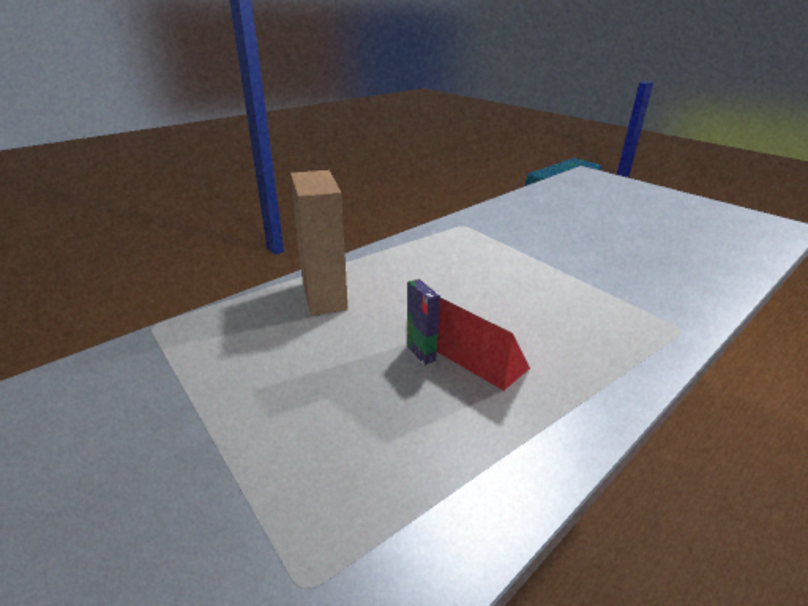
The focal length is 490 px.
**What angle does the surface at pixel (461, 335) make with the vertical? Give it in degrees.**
0°

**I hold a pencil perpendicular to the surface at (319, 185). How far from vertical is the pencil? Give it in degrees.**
0°

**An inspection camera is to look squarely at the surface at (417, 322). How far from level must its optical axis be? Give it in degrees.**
0°

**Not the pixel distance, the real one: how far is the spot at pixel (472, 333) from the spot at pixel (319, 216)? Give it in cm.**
23.8cm

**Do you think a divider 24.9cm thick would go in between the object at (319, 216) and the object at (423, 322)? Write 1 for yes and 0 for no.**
0

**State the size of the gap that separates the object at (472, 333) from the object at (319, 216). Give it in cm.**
13.1cm

